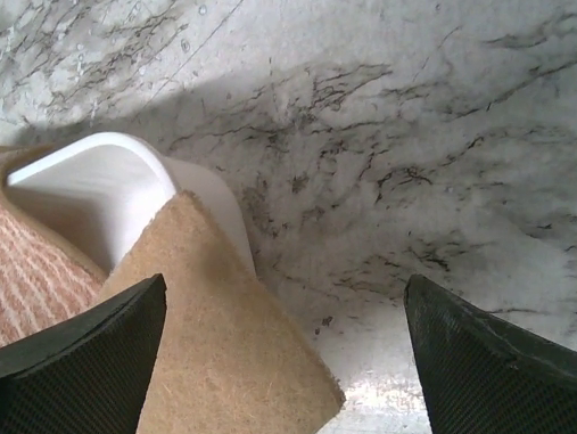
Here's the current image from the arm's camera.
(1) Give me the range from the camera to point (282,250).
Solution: 23.1 cm
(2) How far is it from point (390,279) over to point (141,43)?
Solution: 20.9 cm
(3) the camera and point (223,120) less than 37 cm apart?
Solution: Yes
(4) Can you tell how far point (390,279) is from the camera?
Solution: 20.3 cm
